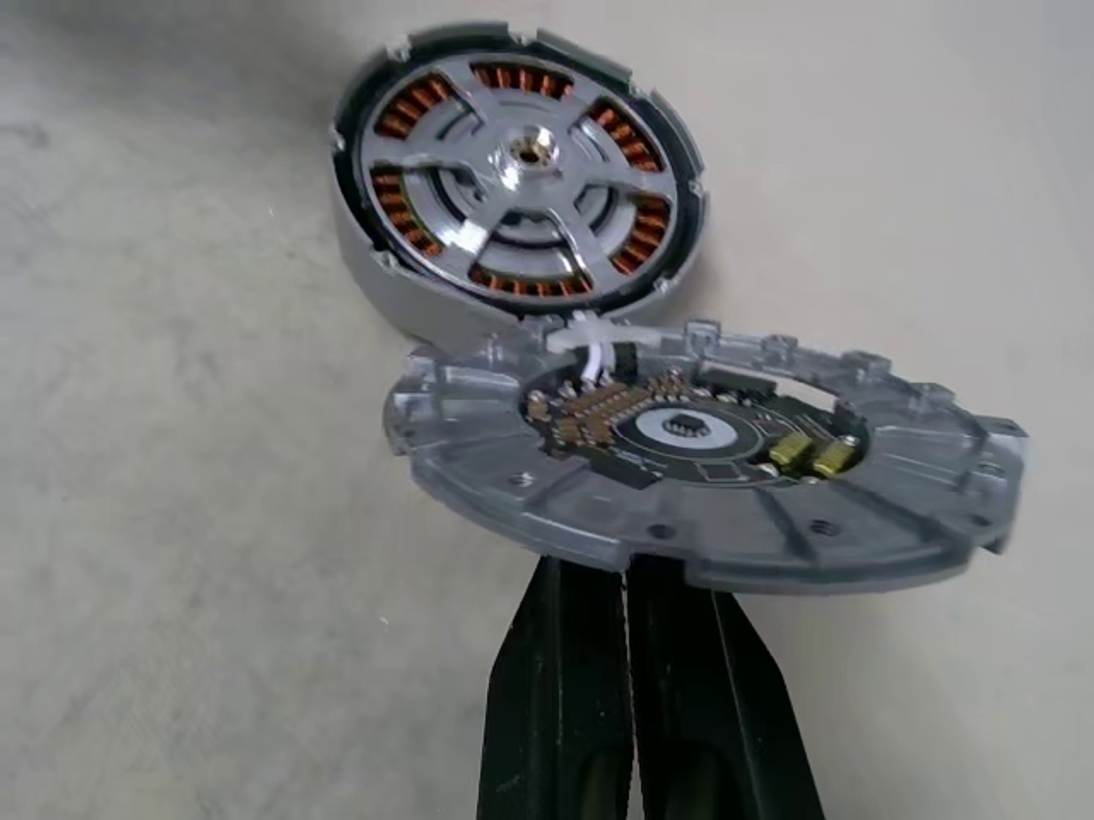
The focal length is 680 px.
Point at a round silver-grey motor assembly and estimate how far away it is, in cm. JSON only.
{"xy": [515, 183], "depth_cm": 15.8}
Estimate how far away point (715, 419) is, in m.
0.11
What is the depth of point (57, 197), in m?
0.15
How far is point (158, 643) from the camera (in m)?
0.12
